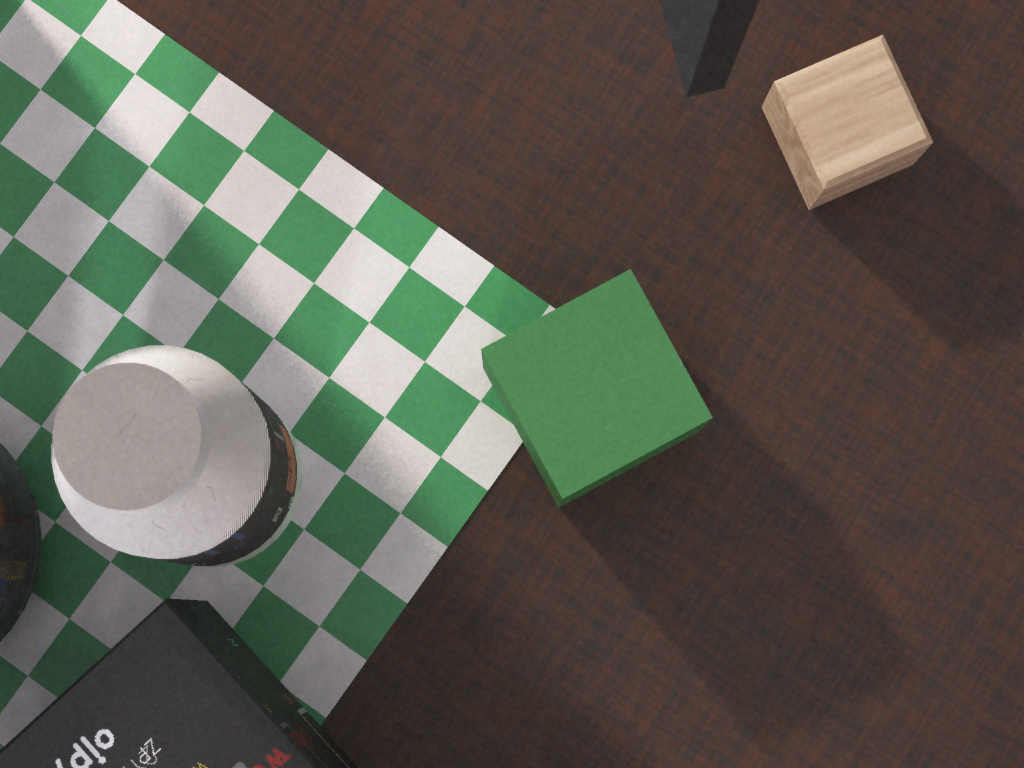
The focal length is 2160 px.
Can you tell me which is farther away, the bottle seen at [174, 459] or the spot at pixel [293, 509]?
The spot at pixel [293, 509]
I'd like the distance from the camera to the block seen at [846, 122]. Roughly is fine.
54 cm
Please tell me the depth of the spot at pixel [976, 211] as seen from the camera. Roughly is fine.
57 cm
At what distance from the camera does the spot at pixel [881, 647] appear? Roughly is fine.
56 cm
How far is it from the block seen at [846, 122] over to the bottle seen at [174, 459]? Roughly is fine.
20 cm
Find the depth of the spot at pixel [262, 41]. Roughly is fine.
57 cm
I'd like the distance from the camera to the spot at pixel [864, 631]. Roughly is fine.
56 cm
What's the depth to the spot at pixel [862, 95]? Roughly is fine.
54 cm
